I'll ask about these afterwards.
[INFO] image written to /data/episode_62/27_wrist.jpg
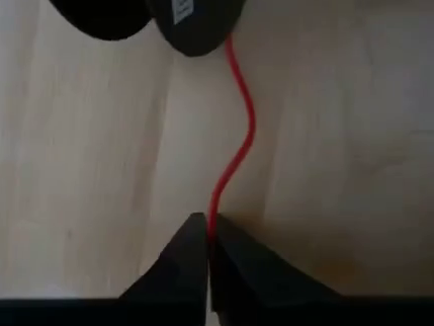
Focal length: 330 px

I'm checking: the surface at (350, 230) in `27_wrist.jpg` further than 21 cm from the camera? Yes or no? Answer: No
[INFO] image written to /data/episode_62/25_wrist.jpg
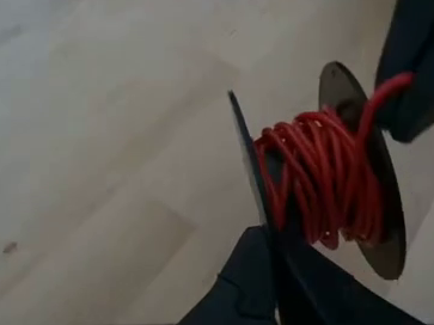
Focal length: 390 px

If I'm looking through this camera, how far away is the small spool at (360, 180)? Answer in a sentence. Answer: By my estimate, the small spool at (360, 180) is 10.1 cm from the camera.
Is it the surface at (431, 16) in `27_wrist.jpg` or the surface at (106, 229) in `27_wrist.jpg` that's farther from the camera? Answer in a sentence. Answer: Of the surface at (431, 16) in `27_wrist.jpg` and the surface at (106, 229) in `27_wrist.jpg`, the one with the larger depth is the surface at (106, 229) in `27_wrist.jpg`.
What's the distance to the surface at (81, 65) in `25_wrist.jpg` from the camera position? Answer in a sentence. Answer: The photo places the surface at (81, 65) in `25_wrist.jpg` at a depth of 22.5 cm.
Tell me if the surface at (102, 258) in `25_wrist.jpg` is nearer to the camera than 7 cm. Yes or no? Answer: No
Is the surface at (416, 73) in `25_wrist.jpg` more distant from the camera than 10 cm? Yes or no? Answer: No
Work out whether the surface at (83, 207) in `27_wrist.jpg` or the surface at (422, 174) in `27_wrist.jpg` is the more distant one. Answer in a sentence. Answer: Comparing the surface at (422, 174) in `27_wrist.jpg` and the surface at (83, 207) in `27_wrist.jpg`, the more distant object is the surface at (83, 207) in `27_wrist.jpg`.
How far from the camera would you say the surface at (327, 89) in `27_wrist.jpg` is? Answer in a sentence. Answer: The range from the camera to the surface at (327, 89) in `27_wrist.jpg` is 10.0 cm.
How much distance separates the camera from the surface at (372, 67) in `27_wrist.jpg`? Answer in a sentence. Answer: The surface at (372, 67) in `27_wrist.jpg` sits 9.5 cm from the camera.
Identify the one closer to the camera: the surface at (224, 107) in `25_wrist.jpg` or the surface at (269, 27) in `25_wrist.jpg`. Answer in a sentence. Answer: Between the surface at (224, 107) in `25_wrist.jpg` and the surface at (269, 27) in `25_wrist.jpg`, the one more in the foreground is the surface at (224, 107) in `25_wrist.jpg`.
